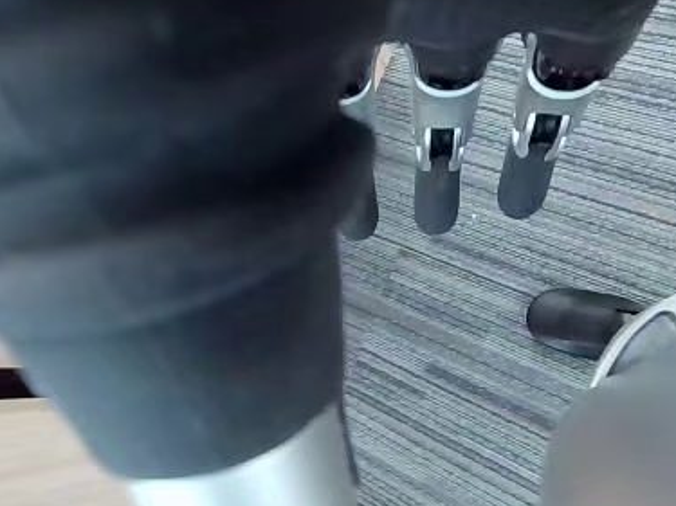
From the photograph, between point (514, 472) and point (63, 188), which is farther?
point (514, 472)

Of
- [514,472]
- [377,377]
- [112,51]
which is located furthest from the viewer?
[377,377]

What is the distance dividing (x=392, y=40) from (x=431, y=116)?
0.251 ft

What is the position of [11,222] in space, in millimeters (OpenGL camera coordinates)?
(-27, 2, -49)

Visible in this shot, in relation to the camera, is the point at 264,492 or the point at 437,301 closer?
the point at 264,492

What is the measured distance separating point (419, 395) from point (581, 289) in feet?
0.73

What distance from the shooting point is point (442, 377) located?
63.6 cm

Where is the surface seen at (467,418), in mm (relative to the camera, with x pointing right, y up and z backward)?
(151, -193, -611)

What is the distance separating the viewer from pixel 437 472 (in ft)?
2.01

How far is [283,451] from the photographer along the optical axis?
59mm

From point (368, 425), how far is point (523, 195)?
0.54m

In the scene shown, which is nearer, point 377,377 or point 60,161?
point 60,161

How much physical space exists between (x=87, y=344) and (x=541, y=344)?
603 mm

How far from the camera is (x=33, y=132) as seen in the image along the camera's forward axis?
0.04 metres

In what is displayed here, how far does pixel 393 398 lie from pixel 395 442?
5.3 centimetres

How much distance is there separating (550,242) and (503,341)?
123 mm

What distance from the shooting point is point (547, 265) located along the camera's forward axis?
608 mm

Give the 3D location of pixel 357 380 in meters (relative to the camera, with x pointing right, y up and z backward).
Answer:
(0.025, -0.164, -0.685)

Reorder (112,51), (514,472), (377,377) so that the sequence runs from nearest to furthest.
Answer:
(112,51) < (514,472) < (377,377)

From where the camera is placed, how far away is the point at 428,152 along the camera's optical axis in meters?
0.17

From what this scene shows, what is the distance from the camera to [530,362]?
1.944 feet

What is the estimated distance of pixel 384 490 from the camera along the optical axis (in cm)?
63.7

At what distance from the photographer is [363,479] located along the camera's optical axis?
653 millimetres
